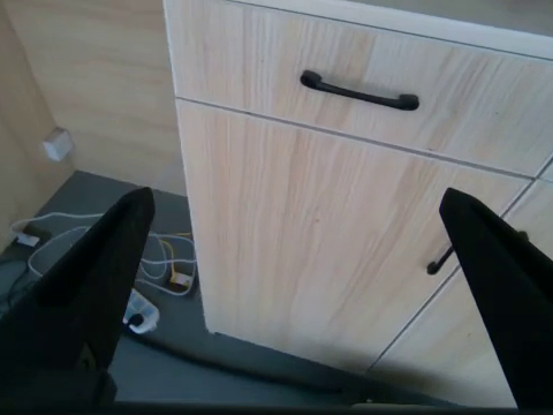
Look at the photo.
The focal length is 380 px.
Say the depth of the surface at x=222, y=354. [inches] Use a full sentence. -> The distance between the lens and the surface at x=222, y=354 is 42 inches.
the drawer handle located at x=358, y=91 further from lens than the surface at x=376, y=188 -> No.
Which of these two is further from the camera: the surface at x=482, y=164, the surface at x=266, y=369? Use a full sentence. -> Of the surface at x=482, y=164 and the surface at x=266, y=369, the one with the larger depth is the surface at x=266, y=369.
Depth estimate for the surface at x=85, y=100, please. [inches] Use a full sentence. -> The camera is separated from the surface at x=85, y=100 by 42 inches.
